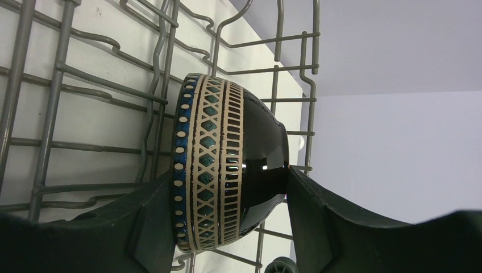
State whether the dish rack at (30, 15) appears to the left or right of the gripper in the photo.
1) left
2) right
1) left
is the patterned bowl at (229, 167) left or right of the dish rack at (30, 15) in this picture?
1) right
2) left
1) right
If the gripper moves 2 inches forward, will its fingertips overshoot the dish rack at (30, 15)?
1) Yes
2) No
1) Yes
